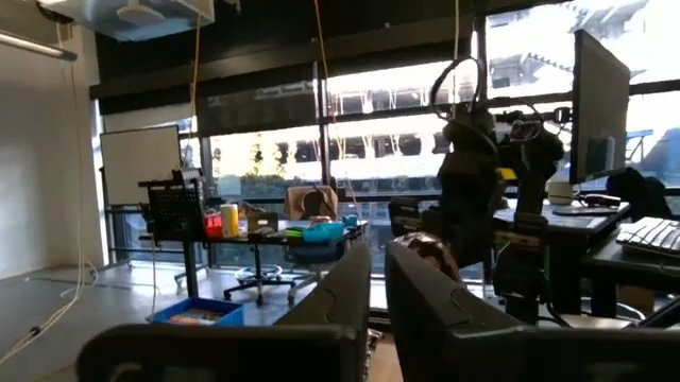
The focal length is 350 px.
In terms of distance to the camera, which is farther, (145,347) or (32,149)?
(32,149)

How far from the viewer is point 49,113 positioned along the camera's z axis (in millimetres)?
3868

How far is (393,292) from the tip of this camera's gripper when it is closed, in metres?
0.021

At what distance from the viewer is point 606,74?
927 millimetres

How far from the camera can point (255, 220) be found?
96.16 inches

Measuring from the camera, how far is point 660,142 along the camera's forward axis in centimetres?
272.7

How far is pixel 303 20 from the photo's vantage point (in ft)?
11.392

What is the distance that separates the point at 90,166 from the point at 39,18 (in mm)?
1636

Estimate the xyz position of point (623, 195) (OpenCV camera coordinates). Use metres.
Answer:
(1.480, 0.005, 1.796)

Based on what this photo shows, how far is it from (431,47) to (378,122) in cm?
84.3

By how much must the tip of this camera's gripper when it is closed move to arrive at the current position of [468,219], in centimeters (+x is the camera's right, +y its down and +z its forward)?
(14.3, 1.1, 31.1)

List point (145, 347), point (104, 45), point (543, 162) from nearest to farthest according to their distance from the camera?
point (145, 347), point (543, 162), point (104, 45)

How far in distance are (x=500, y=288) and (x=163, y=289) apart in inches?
146.88

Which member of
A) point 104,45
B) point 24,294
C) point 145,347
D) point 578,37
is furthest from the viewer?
point 104,45

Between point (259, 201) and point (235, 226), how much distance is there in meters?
1.573

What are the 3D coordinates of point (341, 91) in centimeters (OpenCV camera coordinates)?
(-1.4, -104.4, 348.1)

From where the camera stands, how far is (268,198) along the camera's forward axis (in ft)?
12.617

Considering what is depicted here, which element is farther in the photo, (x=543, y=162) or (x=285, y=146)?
(x=285, y=146)

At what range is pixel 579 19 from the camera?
2.849m

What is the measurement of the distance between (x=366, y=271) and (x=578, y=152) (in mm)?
924

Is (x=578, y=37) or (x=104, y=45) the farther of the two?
(x=104, y=45)

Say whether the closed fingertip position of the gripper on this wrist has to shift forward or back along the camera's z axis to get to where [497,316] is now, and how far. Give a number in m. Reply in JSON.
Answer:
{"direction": "back", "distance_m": 0.048}

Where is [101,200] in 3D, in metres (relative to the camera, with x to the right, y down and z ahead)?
(-3.023, 0.066, 4.264)

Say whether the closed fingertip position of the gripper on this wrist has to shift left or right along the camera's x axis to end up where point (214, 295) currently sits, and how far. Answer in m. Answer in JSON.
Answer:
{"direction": "left", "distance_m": 1.271}

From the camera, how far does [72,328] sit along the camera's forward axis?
9.325ft

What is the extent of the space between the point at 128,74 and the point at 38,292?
8.605ft

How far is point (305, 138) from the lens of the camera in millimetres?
3644
